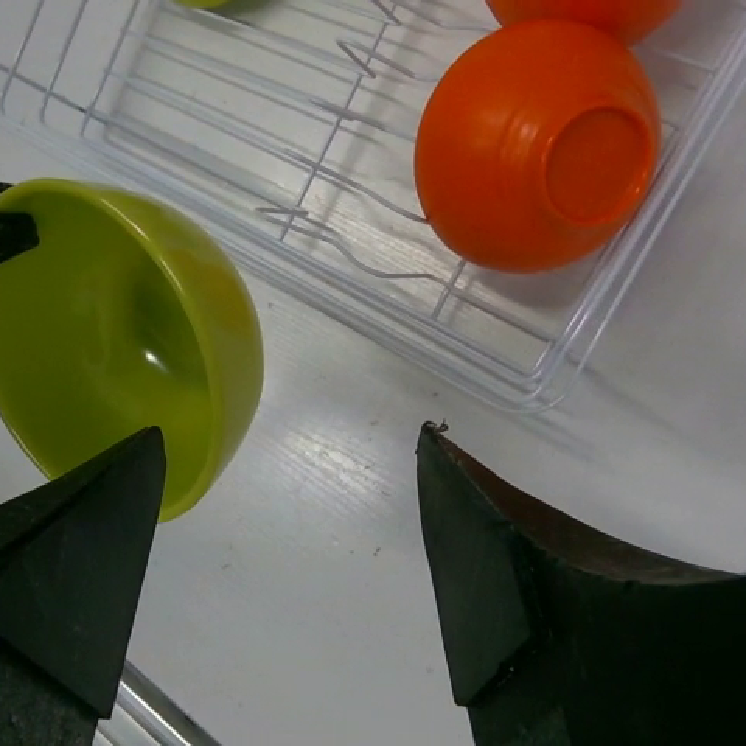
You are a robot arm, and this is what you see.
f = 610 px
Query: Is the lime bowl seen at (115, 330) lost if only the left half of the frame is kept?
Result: no
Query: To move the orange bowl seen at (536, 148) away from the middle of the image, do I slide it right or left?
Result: right
